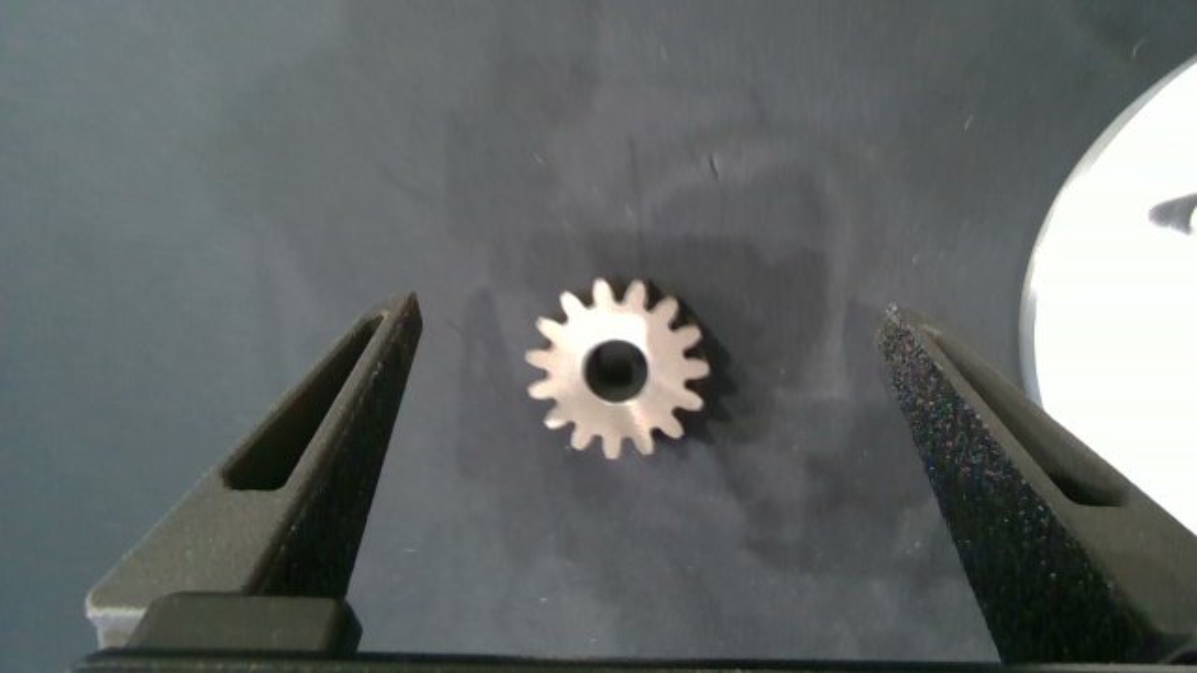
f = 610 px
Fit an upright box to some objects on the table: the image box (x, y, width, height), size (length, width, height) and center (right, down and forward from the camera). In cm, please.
1. metal gear: [526, 279, 185, 181], [4.0, 3.9, 2.4], [0.5, 0.6, 15.2] cm

